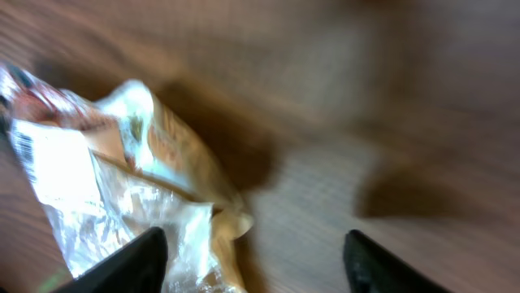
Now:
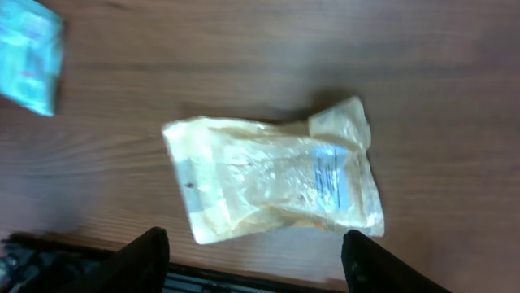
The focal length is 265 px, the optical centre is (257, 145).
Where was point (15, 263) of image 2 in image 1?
out of view
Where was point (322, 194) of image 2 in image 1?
out of view
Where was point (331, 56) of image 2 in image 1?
out of view
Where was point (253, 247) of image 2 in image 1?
out of view
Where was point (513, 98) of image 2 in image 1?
out of view
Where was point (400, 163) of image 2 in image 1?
out of view
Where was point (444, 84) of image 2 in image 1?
out of view
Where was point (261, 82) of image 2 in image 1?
out of view
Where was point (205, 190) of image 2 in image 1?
out of view
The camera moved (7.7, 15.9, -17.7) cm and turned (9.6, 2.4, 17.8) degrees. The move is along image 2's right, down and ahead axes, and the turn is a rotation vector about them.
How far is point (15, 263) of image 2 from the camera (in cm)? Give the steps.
Match in image 1: out of view, so can't triangulate
Depth ≈ 45.4 cm
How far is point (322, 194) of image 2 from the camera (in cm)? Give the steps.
Match in image 1: out of view, so can't triangulate
Depth ≈ 26.7 cm
